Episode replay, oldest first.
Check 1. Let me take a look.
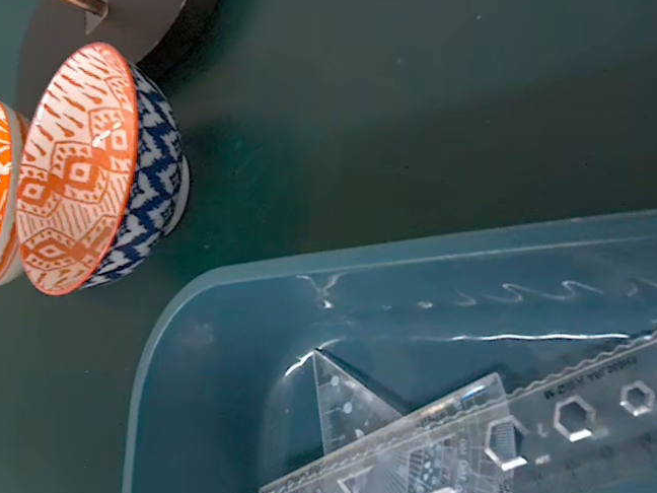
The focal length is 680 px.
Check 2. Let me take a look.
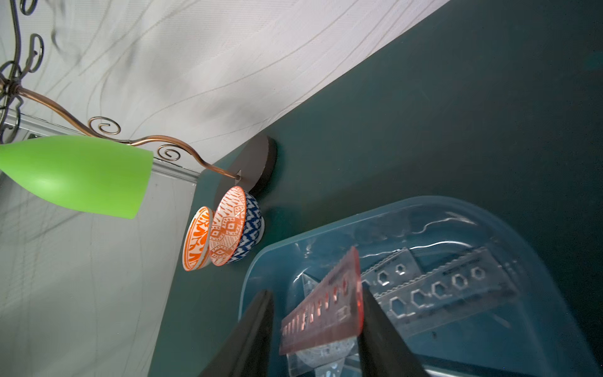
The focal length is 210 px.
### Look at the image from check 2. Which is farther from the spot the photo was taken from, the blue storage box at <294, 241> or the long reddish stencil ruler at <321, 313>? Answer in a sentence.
Between the blue storage box at <294, 241> and the long reddish stencil ruler at <321, 313>, the object deeper in the scene is the blue storage box.

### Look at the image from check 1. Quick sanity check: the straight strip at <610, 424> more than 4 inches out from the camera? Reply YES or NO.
YES

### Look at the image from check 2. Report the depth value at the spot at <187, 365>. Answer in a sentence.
The distance between the lens and the spot at <187, 365> is 15.4 inches.

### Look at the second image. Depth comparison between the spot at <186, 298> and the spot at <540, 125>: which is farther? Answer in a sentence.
For the spot at <186, 298> versus the spot at <540, 125>, the deeper object is the spot at <186, 298>.

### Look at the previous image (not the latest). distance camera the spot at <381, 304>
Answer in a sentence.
The depth of the spot at <381, 304> is 9.3 inches.

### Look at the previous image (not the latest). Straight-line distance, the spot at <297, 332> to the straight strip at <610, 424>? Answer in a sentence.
Measured point to point, the spot at <297, 332> and the straight strip at <610, 424> are 4.3 inches apart.

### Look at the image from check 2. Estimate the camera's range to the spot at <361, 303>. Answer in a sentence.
Relative to the camera, the spot at <361, 303> sits at a depth of 3.0 inches.

